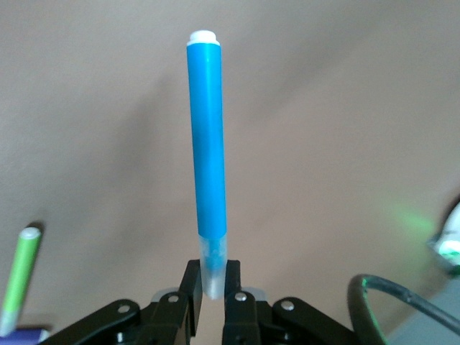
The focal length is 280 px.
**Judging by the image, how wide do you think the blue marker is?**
Looks like 14 millimetres.

